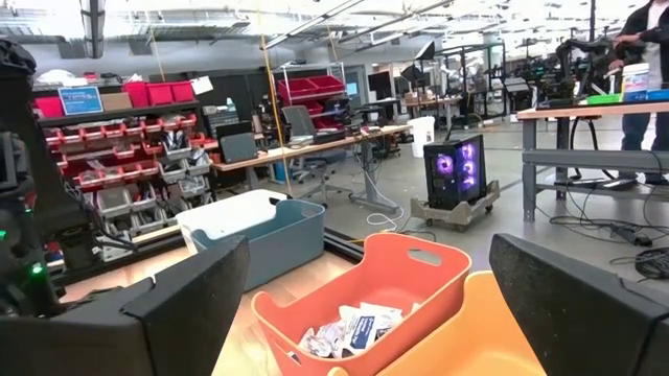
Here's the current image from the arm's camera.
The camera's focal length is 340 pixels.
Query: Need the farther of the surface at [521, 32] and the surface at [216, 348] from the camera.
(A) the surface at [216, 348]
(B) the surface at [521, 32]
Result: B
Query: What's the depth to the surface at [437, 76]?
(A) 2.57 m
(B) 0.71 m
(C) 4.89 m
(D) 1.35 m
Result: C
Query: How do the surface at [476, 186] and the surface at [399, 361] compare, which is closer to the camera?
(A) the surface at [476, 186]
(B) the surface at [399, 361]
Result: B
Query: Depth-wise, the surface at [371, 208] or the surface at [236, 268]: which comes first?
(A) the surface at [236, 268]
(B) the surface at [371, 208]
Result: A
